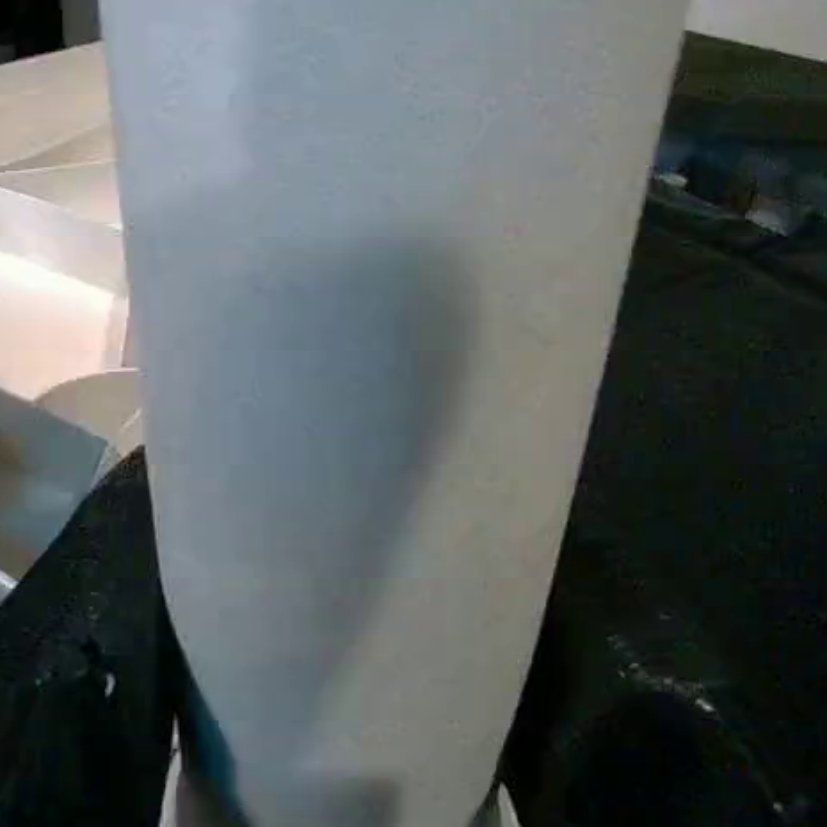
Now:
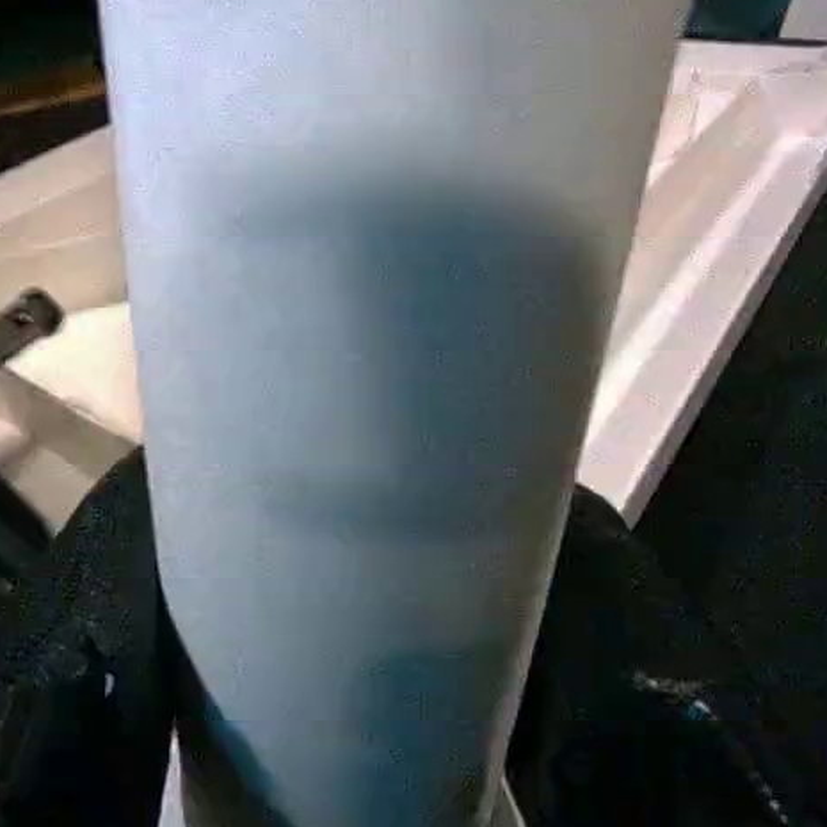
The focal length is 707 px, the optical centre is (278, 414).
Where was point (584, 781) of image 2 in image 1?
on the gripper
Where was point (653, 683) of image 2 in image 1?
on the gripper
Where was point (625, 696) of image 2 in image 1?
on the gripper
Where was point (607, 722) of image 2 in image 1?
on the gripper
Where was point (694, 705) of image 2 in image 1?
on the gripper
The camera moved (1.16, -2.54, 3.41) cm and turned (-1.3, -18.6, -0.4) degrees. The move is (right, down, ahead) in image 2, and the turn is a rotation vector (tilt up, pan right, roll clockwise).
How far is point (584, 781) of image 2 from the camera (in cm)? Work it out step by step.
In image 1: it moves with the camera, so can't triangulate
Estimated depth ≈ 6.9 cm
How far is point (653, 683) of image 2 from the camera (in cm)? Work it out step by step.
In image 1: it moves with the camera, so can't triangulate
Estimated depth ≈ 6.3 cm
